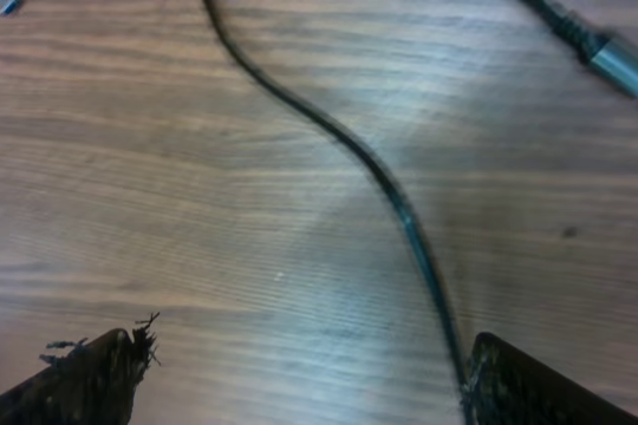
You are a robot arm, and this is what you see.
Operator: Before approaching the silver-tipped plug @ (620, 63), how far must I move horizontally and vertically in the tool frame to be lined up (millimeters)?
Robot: 102 mm to the right / 64 mm up.
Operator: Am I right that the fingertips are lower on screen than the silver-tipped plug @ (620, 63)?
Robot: Yes.
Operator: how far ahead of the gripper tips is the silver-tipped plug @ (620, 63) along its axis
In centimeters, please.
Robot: 6.2 cm.
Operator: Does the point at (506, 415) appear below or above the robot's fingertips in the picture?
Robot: Below.
